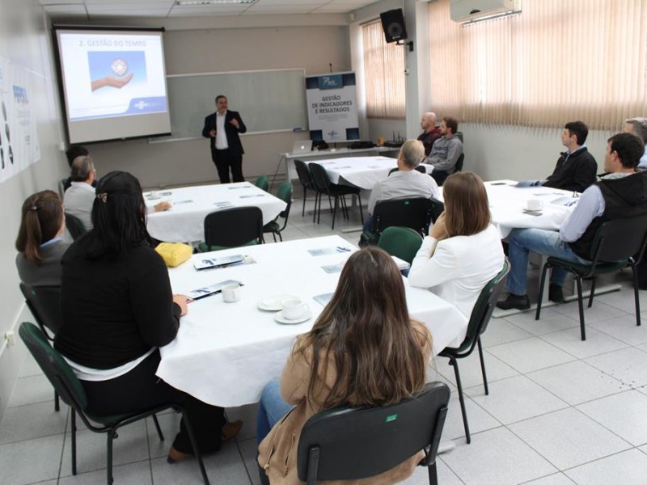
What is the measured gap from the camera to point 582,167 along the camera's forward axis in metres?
4.67

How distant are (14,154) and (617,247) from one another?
14.0ft

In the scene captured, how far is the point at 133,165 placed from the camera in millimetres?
9845

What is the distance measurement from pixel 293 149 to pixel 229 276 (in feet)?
23.6

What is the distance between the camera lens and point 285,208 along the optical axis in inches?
198

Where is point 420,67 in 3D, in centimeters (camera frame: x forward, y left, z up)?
(853, -143, 260)

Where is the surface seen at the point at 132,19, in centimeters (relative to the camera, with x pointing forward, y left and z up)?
(921, 305, 355)

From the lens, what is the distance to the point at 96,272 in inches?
78.6

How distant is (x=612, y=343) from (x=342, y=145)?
7.83 m

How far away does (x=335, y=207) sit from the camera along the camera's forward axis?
7.02m

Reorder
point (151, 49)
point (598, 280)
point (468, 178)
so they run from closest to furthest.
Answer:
point (468, 178) < point (598, 280) < point (151, 49)

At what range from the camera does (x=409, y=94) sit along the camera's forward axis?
8.85 metres

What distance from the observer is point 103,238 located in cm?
199

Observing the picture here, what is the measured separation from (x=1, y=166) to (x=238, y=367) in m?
2.67

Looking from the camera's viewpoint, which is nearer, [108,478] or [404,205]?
[108,478]

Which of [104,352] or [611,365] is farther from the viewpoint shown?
[611,365]

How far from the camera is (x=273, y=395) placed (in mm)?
2084

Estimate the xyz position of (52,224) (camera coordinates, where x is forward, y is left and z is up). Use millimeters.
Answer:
(2828, 1327, 89)

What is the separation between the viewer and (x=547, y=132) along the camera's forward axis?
634 cm

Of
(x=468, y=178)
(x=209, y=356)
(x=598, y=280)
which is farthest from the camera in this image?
(x=598, y=280)

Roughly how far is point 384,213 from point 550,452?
96.2 inches

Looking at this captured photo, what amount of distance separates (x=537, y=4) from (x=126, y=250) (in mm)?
5828

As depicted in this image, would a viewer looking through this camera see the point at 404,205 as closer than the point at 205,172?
Yes
